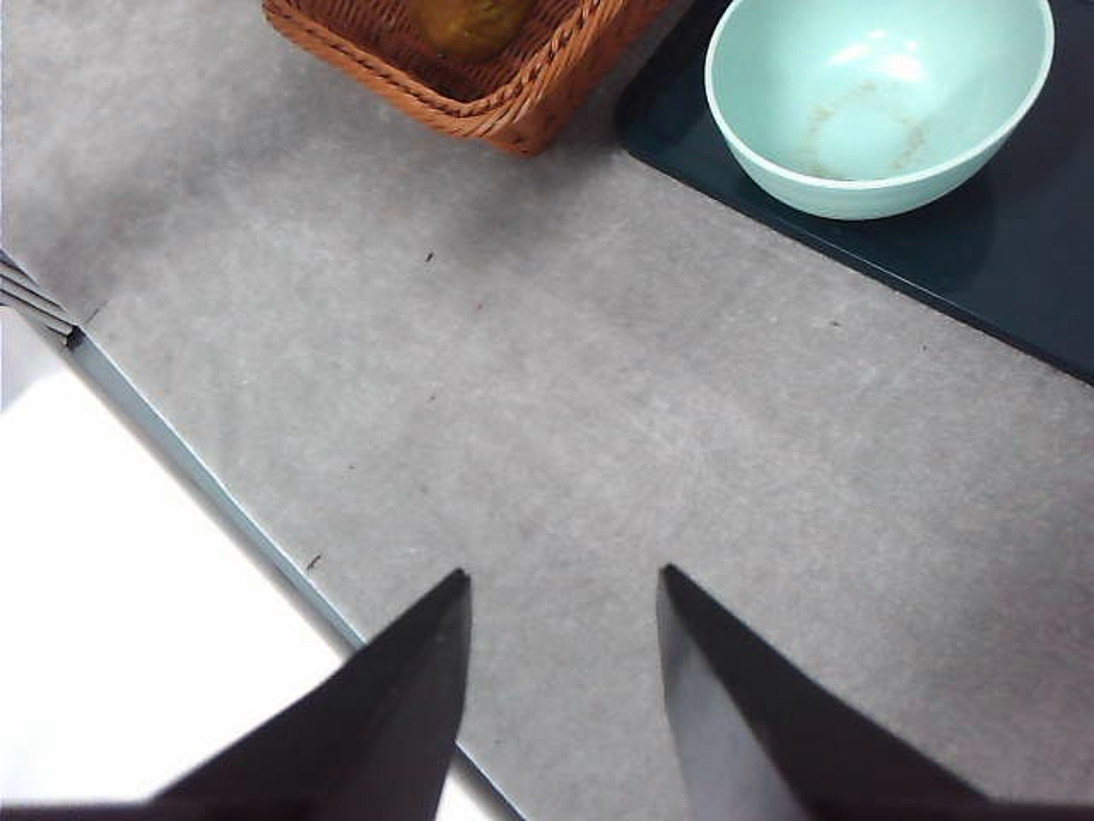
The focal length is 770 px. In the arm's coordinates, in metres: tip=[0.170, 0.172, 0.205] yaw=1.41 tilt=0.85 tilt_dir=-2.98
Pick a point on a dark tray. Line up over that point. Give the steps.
Dark tray: pixel (997, 255)
Spot straight below the gripper: (729, 685)
Gap right in the image ~ 0.117 m
Gap up in the image ~ 0.157 m
Image right, in the arm's axes = (cos(yaw), sin(yaw)) = (cos(1.41), sin(1.41)) = (0.160, 0.987)
Image up, in the arm's axes = (-sin(yaw), cos(yaw)) = (-0.987, 0.160)
Move = gap right * image right + gap up * image up = 0.117 * (0.160, 0.987) + 0.157 * (-0.987, 0.160) = (-0.136, 0.141) m
Target = tip + move = (0.170, 0.172) + (-0.136, 0.141) = (0.034, 0.313) m
Length of the move = sqrt((-0.136)**2 + 0.141**2) = 0.196 m
Lined up to begin with (within 0.02 m)? 0.196 >= 0.02, so no
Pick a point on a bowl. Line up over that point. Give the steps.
Bowl: pixel (860, 110)
Spot straight below the gripper: (729, 685)
Gap right in the image ~ 0.079 m
Gap up in the image ~ 0.238 m
Image right, in the arm's axes = (cos(yaw), sin(yaw)) = (cos(1.41), sin(1.41)) = (0.160, 0.987)
Image up, in the arm's axes = (-sin(yaw), cos(yaw)) = (-0.987, 0.160)
Move = gap right * image right + gap up * image up = 0.079 * (0.160, 0.987) + 0.238 * (-0.987, 0.160) = (-0.222, 0.116) m
Target = tip + move = (0.170, 0.172) + (-0.222, 0.116) = (-0.052, 0.288) m
Length of the move = sqrt((-0.222)**2 + 0.116**2) = 0.250 m
Lined up to begin with (within 0.02 m)? 0.250 >= 0.02, so no
